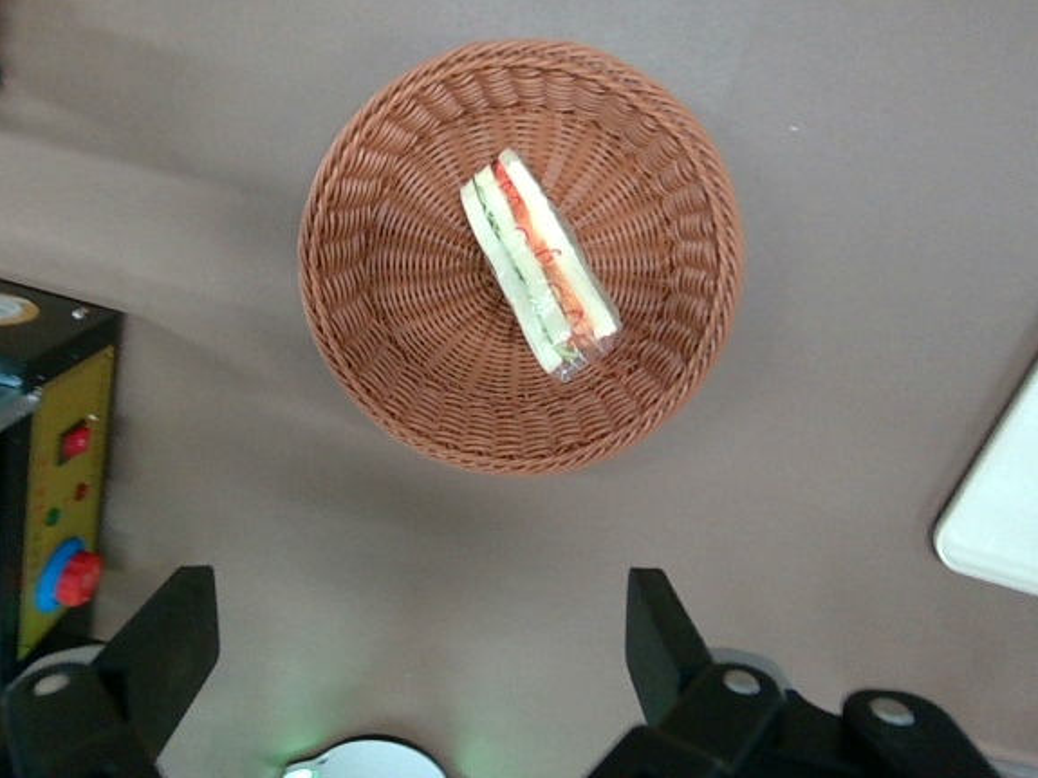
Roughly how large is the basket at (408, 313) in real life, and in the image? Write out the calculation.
Physical span ≈ 29.1 cm
Opposite edges: (300, 257), (739, 257)
Apparent span = 739 - 300 = 439 px
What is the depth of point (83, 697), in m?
0.10
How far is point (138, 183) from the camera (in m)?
0.51
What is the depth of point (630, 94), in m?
0.43
